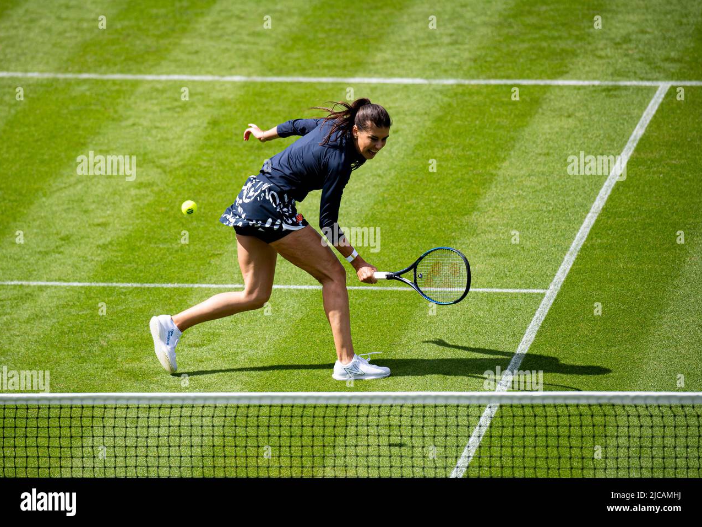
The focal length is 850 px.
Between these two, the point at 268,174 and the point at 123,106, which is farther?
the point at 123,106

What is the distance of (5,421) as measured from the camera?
7.15 meters

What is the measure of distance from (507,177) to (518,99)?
2111 mm

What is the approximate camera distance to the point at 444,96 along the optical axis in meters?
13.2

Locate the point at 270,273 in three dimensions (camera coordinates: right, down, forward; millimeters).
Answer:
(-725, 86, 7617)

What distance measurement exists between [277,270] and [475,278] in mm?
2282

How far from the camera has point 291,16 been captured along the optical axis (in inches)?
594

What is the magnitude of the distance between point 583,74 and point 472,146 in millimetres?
2751

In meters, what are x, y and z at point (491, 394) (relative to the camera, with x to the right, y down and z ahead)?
(0.96, 0.89, 5.79)

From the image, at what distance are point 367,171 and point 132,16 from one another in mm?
6264

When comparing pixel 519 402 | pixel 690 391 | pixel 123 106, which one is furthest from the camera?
pixel 123 106

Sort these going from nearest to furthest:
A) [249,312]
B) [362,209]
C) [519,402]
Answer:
1. [519,402]
2. [249,312]
3. [362,209]

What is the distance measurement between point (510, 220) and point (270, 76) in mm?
5210

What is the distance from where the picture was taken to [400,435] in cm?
679

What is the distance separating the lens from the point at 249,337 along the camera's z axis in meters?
8.52

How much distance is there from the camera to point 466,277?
806 centimetres

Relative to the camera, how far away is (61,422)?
23.3ft

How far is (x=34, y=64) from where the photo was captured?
1417cm

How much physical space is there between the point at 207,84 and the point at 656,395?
382 inches

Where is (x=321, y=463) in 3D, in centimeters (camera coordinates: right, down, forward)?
(-22, 152, 648)

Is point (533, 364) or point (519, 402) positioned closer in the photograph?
point (519, 402)

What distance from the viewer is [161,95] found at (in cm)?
1331

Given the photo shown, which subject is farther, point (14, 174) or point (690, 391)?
point (14, 174)
